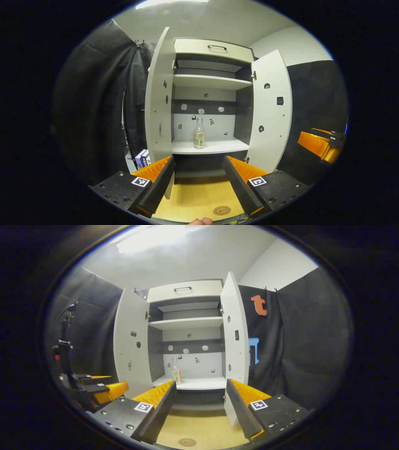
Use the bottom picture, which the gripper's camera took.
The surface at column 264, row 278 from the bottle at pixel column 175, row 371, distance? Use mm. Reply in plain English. The vector from the surface at column 264, row 278 to the bottle at pixel column 175, row 371 has a length of 1850 mm.
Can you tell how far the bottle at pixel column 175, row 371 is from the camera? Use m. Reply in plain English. The bottle at pixel column 175, row 371 lies at roughly 0.573 m from the camera.
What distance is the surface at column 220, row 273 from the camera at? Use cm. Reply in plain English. From the viewpoint of this photo, the surface at column 220, row 273 is 169.3 cm away.
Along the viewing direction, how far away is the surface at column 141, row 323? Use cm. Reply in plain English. In camera coordinates, the surface at column 141, row 323 has a depth of 47.9 cm.
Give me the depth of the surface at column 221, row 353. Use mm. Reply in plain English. The surface at column 221, row 353 has a depth from the camera of 764 mm.
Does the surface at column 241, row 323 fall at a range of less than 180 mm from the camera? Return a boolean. false
